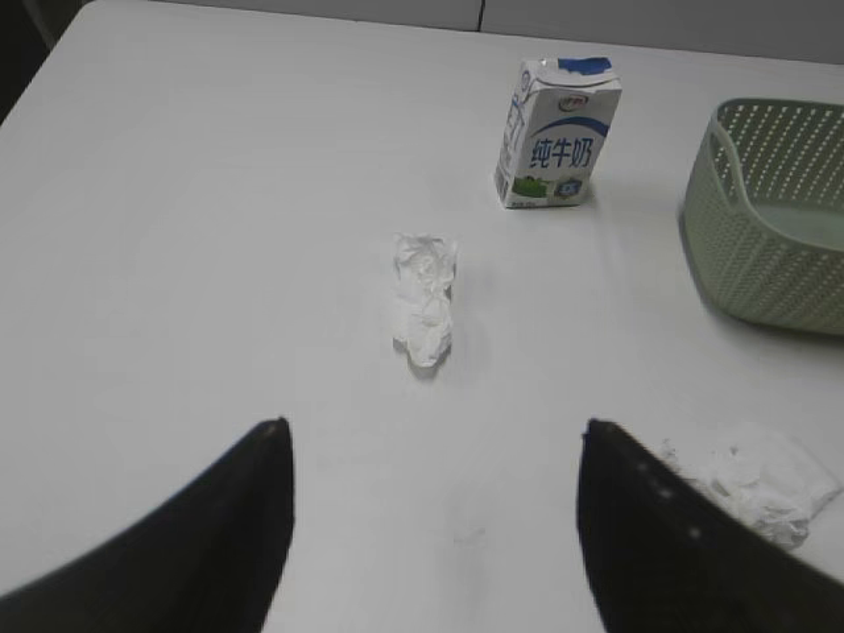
[request] Is the larger tissue right of the gripper or left of it?
[reply] Right for the larger tissue.
[request] What forward distance along the tool axis separates the fingertips from the carton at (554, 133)?
[reply] 36.4 cm more.
[request] How far do the fingertips need to slide left or right to match up with the carton?
[reply] From here, 8.8 cm to the right.
[request] Is the smaller wad less than 20 cm from where the fingers end? Write 1 for yes and 0 for no.
[reply] 0
[request] The larger tissue — how far ahead of the fingertips along the approach axis?
[reply] I'd say 19.9 cm.
